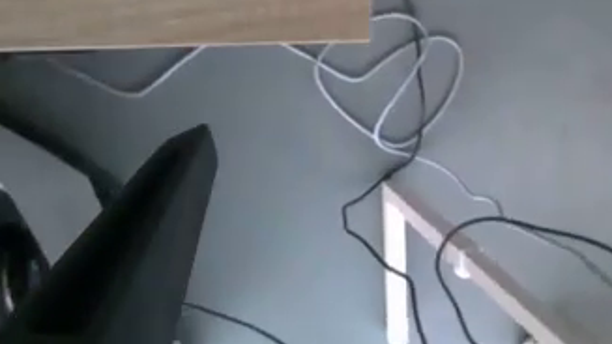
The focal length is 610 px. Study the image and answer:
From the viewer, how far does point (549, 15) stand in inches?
46.55

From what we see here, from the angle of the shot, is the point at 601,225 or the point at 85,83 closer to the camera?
the point at 85,83

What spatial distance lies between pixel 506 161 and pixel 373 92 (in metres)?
0.328

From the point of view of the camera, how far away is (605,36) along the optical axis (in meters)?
1.215

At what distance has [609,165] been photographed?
128.8cm

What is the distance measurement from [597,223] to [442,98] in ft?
1.613

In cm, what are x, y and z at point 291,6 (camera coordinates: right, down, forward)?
(-0.7, -8.7, 32.5)

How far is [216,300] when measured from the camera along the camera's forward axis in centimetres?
118.2

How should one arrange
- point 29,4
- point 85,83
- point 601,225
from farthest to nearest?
point 601,225 → point 85,83 → point 29,4

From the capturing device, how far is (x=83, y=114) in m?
1.021

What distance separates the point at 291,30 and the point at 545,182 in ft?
3.539

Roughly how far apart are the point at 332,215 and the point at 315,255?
0.084 meters

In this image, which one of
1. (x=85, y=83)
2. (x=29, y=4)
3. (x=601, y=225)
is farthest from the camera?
(x=601, y=225)

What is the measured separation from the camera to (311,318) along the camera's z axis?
123.7cm

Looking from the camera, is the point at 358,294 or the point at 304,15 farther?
the point at 358,294

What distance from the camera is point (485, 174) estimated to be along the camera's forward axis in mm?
1237

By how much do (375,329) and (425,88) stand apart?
0.508 m

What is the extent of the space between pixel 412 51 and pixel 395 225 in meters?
0.345

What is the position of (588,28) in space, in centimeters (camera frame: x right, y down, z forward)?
(58.8, -30.0, 120.4)

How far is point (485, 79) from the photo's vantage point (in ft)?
3.902

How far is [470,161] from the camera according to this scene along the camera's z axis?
4.019 ft

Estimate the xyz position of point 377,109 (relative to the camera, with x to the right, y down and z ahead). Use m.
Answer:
(0.138, -0.120, 1.165)

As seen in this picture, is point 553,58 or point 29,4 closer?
point 29,4
